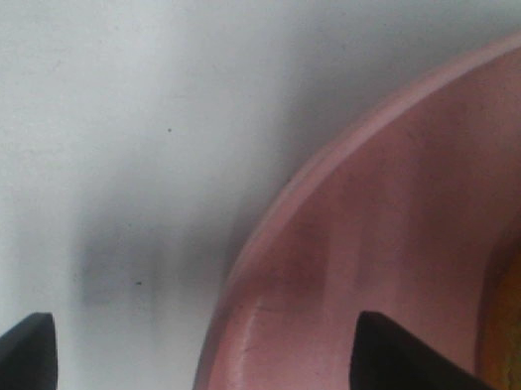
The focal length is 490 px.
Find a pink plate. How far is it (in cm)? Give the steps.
Pixel: (303, 326)
Edges: (260, 226), (489, 296)
Size in pixels = √((489 − 260)² + (296 − 226)²) = 239 px
Real size ≈ 6.7 cm
Depth = focal length × real size ÷ size in pixels = 490 × 6.7 ÷ 239 = 13.7 cm
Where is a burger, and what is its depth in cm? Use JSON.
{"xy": [507, 326], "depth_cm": 13.5}
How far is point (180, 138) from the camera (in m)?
0.13
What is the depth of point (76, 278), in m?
0.14
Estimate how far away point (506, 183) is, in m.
0.13
